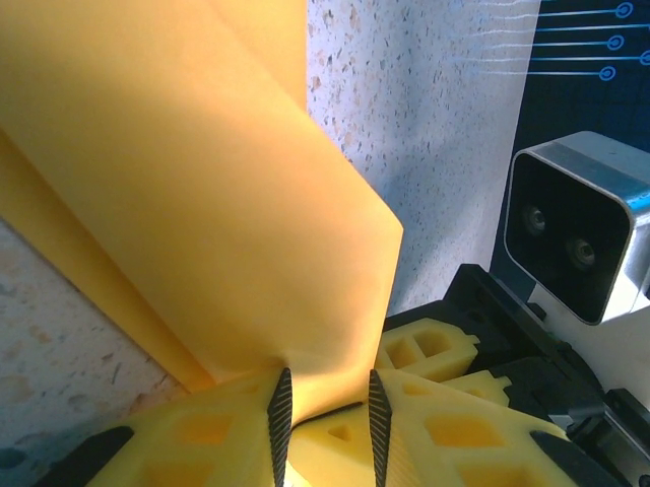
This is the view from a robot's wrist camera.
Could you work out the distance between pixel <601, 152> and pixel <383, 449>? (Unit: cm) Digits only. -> 9.4
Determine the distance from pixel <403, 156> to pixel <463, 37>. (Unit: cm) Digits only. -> 9.6
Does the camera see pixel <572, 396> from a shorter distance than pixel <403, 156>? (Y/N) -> Y
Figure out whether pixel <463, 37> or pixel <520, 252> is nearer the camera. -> pixel <520, 252>
